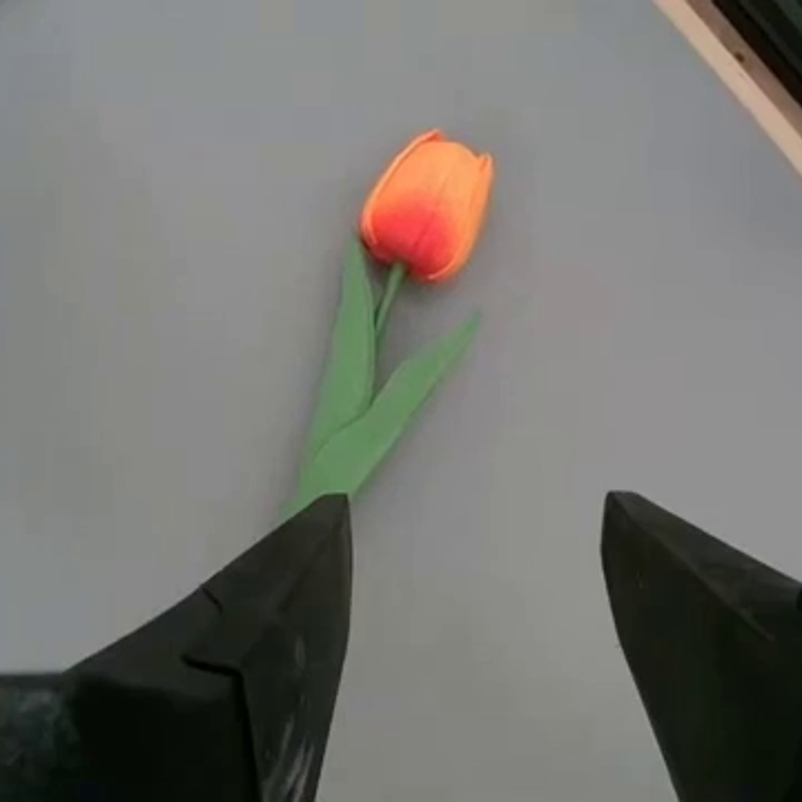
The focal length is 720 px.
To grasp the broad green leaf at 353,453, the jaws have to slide left.
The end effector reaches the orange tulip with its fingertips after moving 0.7 cm to the left, 3.4 cm up and 12.3 cm forward.
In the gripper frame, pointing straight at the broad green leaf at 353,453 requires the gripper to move down.
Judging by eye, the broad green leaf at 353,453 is 21.5 cm from the camera.
